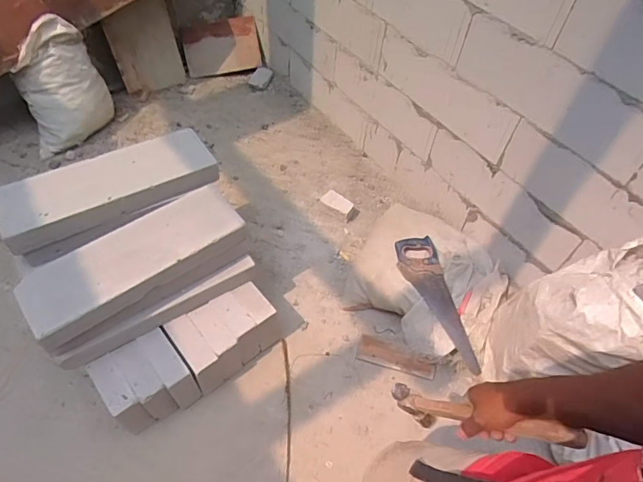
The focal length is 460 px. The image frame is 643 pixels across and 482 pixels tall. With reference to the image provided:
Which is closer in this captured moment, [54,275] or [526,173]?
[54,275]

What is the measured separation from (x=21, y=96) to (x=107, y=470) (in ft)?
4.976

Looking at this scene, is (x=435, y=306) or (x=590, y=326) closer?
(x=590, y=326)

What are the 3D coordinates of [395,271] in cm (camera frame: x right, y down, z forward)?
(24.2, 9.9, 150.0)

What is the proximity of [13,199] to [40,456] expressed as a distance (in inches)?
28.48

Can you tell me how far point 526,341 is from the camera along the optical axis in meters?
1.175

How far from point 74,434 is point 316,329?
2.566 feet

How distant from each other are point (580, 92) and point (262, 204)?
113.8 cm

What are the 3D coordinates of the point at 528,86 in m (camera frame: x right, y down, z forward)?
(0.565, -0.421, 1.266)

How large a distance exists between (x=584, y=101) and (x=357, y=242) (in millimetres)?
861

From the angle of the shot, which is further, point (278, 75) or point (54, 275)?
point (278, 75)

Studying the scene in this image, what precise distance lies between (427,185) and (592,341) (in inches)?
33.58

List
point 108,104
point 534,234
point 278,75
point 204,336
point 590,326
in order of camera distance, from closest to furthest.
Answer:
point 590,326
point 204,336
point 534,234
point 108,104
point 278,75

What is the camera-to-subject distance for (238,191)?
1852 millimetres

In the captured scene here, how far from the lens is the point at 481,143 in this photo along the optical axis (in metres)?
1.483

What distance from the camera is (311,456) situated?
131.5cm

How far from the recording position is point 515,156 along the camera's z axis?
1.375 m

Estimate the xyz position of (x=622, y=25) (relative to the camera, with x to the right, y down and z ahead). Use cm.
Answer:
(68.4, -49.0, 105.9)

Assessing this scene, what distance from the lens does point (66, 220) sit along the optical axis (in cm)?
121.1

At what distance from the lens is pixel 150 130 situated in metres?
2.040

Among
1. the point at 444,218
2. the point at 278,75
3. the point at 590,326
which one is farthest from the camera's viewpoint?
the point at 278,75

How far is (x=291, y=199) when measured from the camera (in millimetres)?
1851

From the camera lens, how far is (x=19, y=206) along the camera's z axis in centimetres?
116.3
